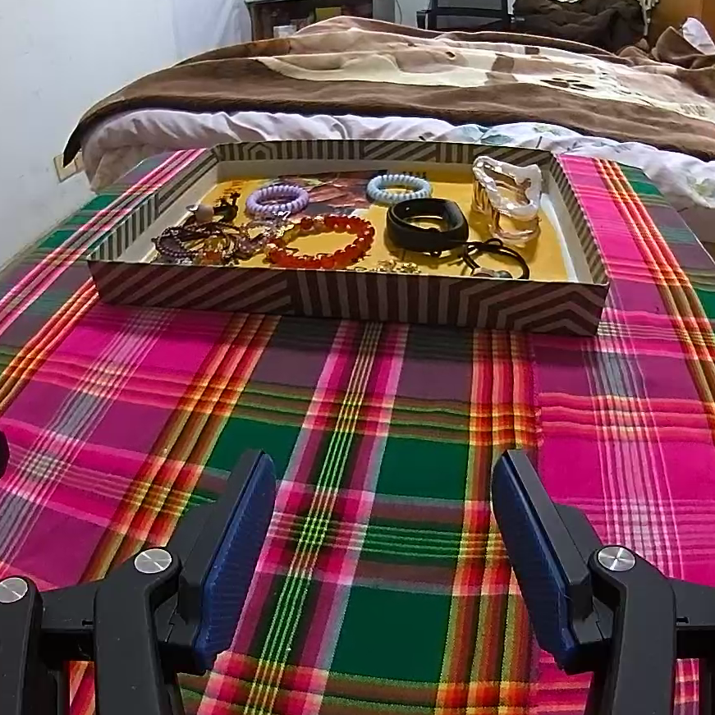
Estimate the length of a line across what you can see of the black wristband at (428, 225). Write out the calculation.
True size ≈ 5.6 cm
Edges: (386, 225), (468, 225)
Apparent size = 468 − 386 = 82 px
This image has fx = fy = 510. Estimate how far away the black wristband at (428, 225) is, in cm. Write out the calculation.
Depth = focal length × true size ÷ apparent size = 510 × 5.6 ÷ 82 = 34.8 cm
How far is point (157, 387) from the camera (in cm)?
25.0
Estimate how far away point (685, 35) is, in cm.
154.0
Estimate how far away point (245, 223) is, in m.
0.384
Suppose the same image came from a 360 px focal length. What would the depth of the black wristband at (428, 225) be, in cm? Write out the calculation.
Depth = focal length × true size ÷ apparent size = 360 × 5.6 ÷ 82 = 24.6 cm
